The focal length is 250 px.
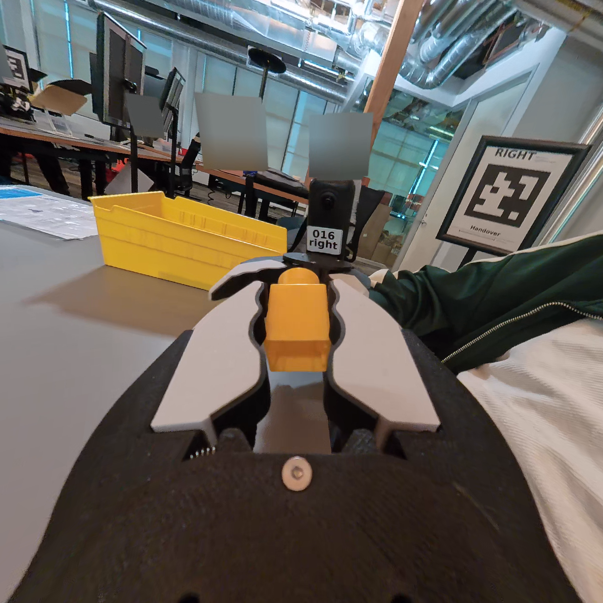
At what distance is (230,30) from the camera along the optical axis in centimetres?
414.0

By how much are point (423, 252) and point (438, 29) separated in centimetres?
219.5

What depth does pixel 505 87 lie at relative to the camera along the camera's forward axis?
265.7 cm

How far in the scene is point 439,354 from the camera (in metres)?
0.397

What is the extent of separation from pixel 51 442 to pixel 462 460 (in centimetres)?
25.0

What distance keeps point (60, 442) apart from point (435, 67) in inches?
183.19

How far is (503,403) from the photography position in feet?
0.765

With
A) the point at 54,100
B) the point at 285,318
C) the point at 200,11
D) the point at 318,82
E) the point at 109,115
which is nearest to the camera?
the point at 285,318

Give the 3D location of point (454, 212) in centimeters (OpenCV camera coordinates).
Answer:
(49.6, -28.9, 82.2)

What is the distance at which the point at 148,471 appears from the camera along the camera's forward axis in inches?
2.13

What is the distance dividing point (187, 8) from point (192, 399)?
20.572ft

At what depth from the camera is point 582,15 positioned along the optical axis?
1761mm

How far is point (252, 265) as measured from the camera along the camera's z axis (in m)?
0.217

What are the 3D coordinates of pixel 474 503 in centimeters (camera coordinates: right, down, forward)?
(3.3, 3.9, 4.9)

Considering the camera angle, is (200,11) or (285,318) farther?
(200,11)

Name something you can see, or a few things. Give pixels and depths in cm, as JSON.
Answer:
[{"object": "grey table", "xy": [81, 326], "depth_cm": 27.8}, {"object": "yellow-orange toy block", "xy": [295, 326], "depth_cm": 12.5}, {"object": "framed marker sign", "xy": [509, 192], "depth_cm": 73.7}, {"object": "yellow bin", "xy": [182, 238], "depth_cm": 37.9}]

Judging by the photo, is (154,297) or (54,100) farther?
(54,100)

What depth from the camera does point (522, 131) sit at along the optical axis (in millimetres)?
2294
